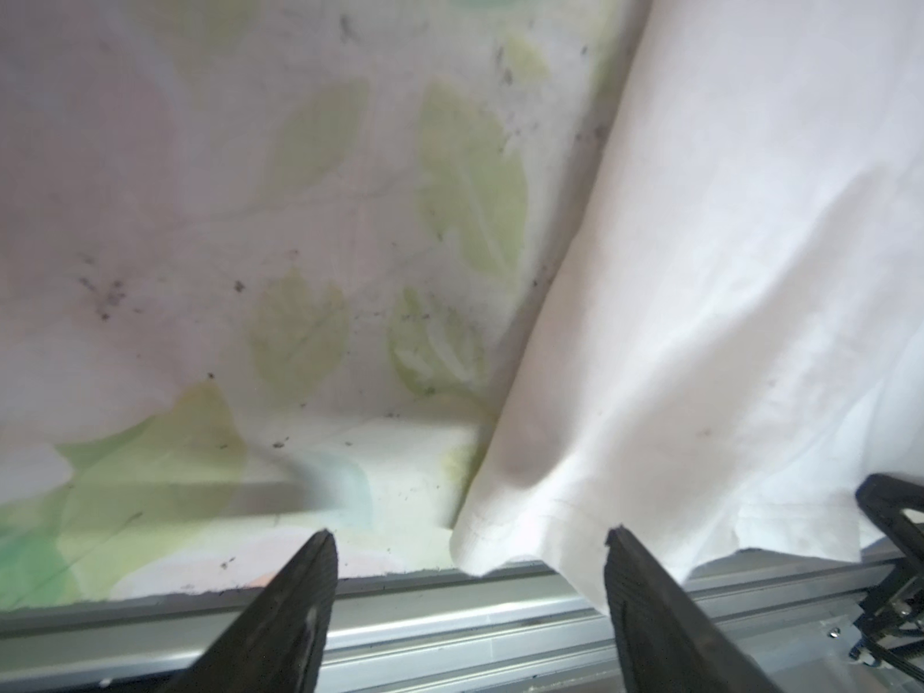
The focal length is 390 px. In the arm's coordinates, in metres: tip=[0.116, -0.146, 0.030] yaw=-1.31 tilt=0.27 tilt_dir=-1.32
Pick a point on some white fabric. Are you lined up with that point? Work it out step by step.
White fabric: at (789, 323)
Spot straight below the gripper: (448, 480)
Gap right in the image ~ 0.100 m
Gap up in the image ~ 0.040 m
Image right, in the arm's axes = (cos(yaw), sin(yaw)) = (cos(-1.31), sin(-1.31)) = (0.258, -0.966)
Image up, in the arm's axes = (-sin(yaw), cos(yaw)) = (0.966, 0.258)
Move = gap right * image right + gap up * image up = 0.100 * (0.258, -0.966) + 0.040 * (0.966, 0.258) = (0.064, -0.086) m
Goal = tip + move = (0.116, -0.146) + (0.064, -0.086) = (0.180, -0.232) m
Length of the move = sqrt(0.064**2 + (-0.086)**2) = 0.107 m
Lined up (within 0.02 m)? 0.107 >= 0.02, so no
